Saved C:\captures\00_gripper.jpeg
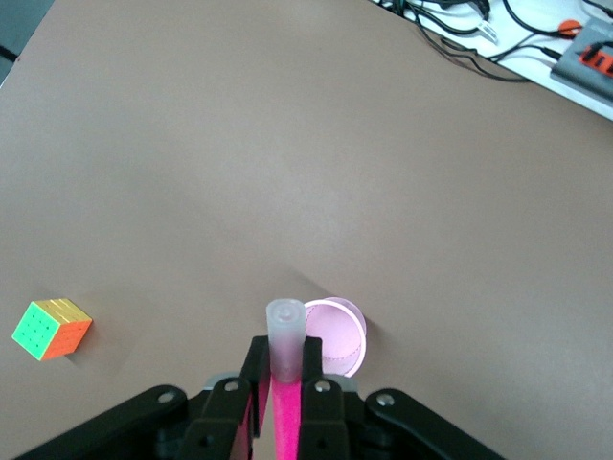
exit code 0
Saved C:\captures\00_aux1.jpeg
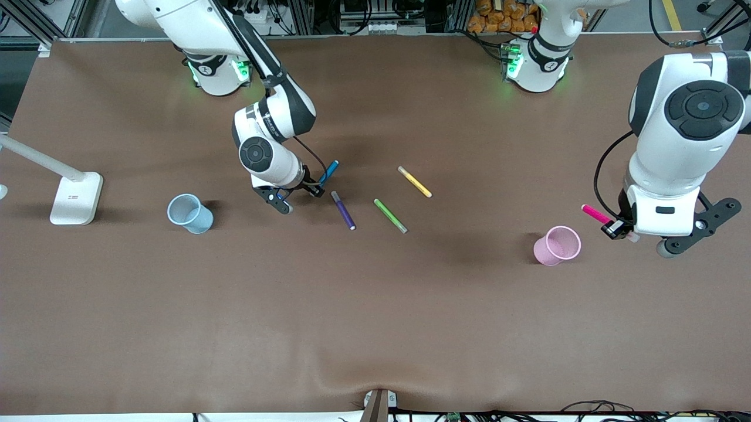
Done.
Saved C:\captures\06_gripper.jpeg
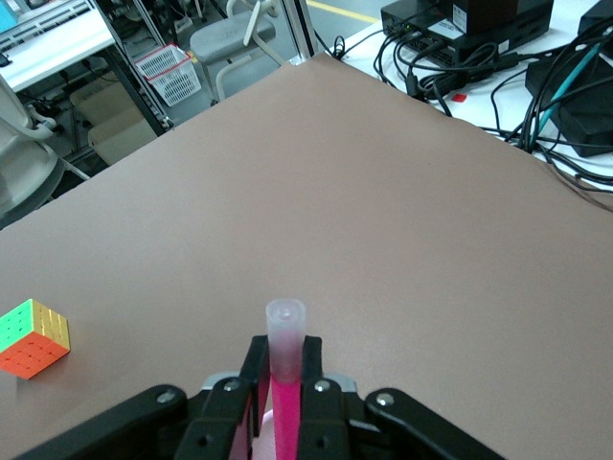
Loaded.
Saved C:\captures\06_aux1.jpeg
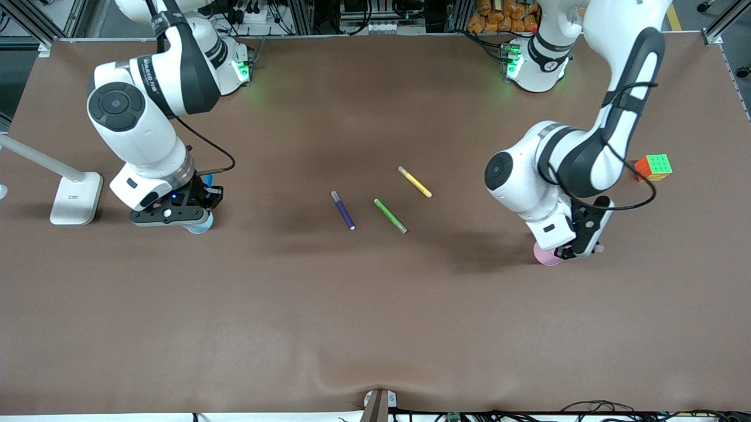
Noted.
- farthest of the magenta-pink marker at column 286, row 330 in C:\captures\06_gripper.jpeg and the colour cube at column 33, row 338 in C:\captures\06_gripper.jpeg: colour cube
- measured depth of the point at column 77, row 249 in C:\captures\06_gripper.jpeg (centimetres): 60.6
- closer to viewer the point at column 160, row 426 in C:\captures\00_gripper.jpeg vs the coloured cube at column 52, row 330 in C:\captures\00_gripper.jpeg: point at column 160, row 426 in C:\captures\00_gripper.jpeg
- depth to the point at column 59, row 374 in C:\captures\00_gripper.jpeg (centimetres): 56.9
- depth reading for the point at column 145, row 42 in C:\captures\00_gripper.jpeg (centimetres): 59.4
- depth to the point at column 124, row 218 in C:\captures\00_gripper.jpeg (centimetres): 57.2
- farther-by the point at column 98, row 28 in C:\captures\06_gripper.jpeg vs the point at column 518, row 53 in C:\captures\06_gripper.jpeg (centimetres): 106.6
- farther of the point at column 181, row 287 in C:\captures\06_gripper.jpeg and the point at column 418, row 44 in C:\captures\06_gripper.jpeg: point at column 418, row 44 in C:\captures\06_gripper.jpeg
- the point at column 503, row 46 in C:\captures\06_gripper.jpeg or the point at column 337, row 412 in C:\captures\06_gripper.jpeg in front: point at column 337, row 412 in C:\captures\06_gripper.jpeg
